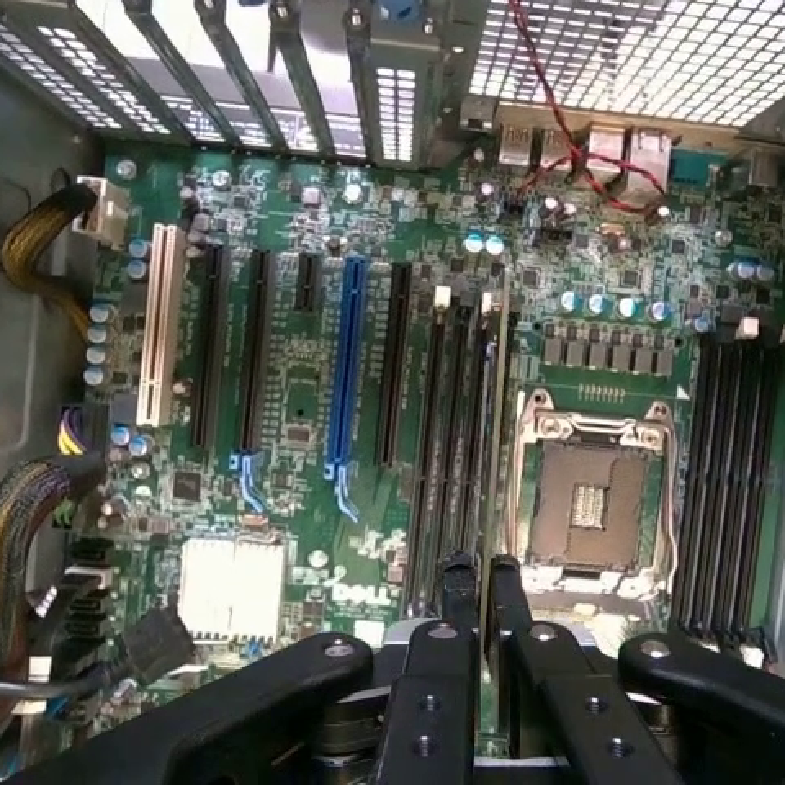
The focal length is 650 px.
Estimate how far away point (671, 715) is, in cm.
9.8
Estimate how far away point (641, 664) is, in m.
0.10
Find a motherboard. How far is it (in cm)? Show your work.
Location: (360, 375)
Endpoints: (104, 436), (693, 441)
Apparent size = sqrt((693 - 104)^2 + (441 - 436)^2) = 589 px
Actual size ≈ 26.4 cm
Depth = focal length * actual size / apparent size = 650 * 26.4 / 589 = 29.1 cm
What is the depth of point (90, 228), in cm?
25.9
